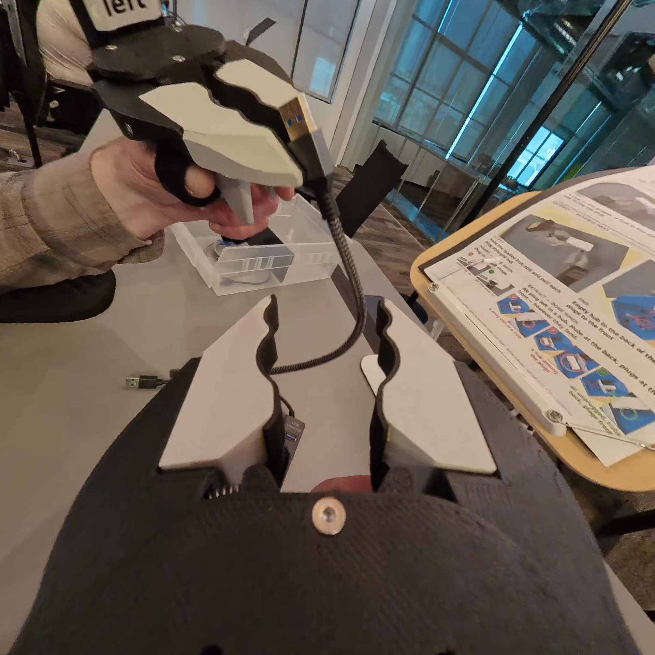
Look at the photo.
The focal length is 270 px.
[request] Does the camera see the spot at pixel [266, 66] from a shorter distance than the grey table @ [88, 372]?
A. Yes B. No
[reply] A.
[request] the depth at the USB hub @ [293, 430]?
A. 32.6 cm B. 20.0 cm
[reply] A.
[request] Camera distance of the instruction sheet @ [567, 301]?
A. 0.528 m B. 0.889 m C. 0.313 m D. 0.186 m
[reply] C.
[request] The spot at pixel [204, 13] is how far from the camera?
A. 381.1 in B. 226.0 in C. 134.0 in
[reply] C.
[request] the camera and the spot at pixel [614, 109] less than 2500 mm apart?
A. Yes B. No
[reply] B.
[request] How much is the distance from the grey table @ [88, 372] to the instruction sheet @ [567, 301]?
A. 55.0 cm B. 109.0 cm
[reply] A.
